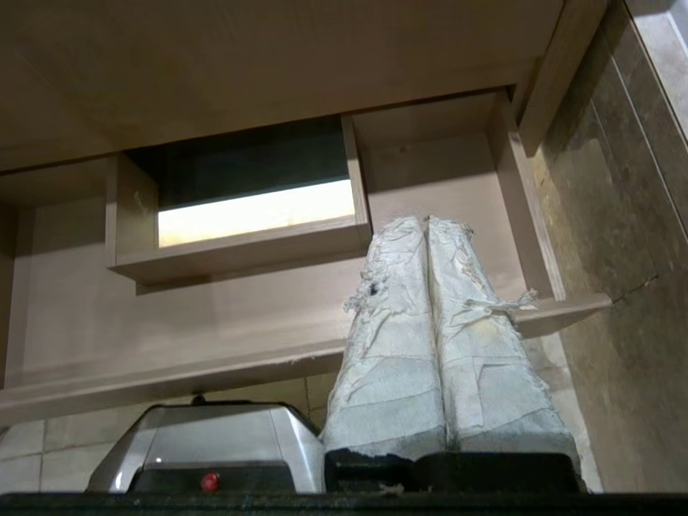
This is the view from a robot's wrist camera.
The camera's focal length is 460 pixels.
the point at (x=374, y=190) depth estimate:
87.2 cm
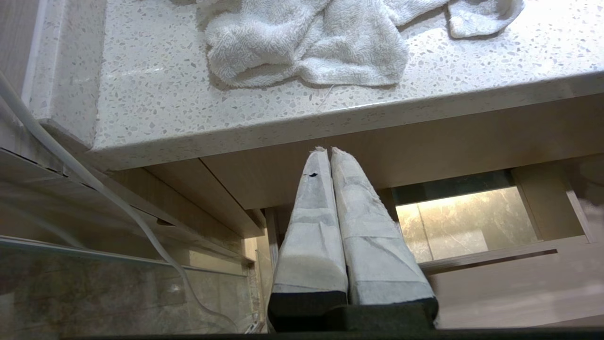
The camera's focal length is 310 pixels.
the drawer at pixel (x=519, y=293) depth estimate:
70.9 cm
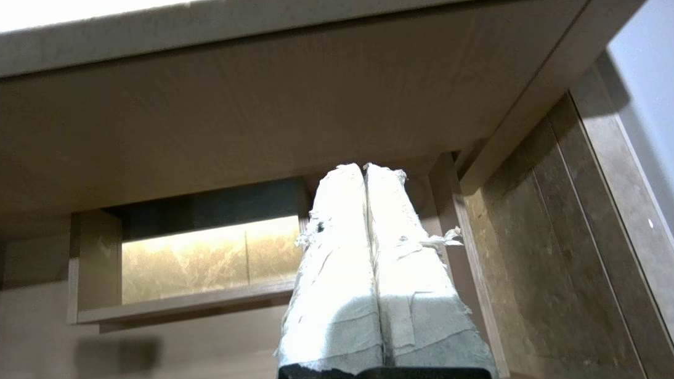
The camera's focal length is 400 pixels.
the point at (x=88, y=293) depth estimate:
67.6 cm
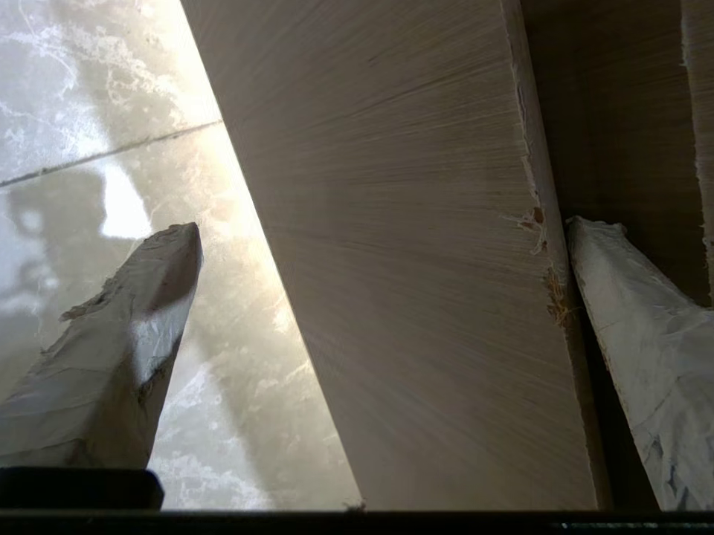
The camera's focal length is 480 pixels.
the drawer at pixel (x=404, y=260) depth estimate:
17.0 cm
